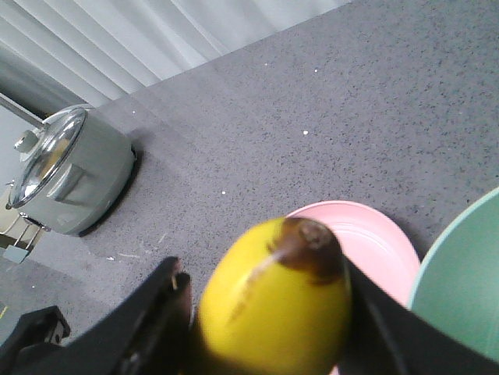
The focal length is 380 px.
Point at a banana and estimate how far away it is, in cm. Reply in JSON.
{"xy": [273, 316], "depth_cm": 7.6}
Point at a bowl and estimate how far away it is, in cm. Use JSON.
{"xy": [454, 296], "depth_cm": 22.2}
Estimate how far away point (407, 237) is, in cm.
30.3
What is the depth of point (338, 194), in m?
0.414
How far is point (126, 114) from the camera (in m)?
1.060
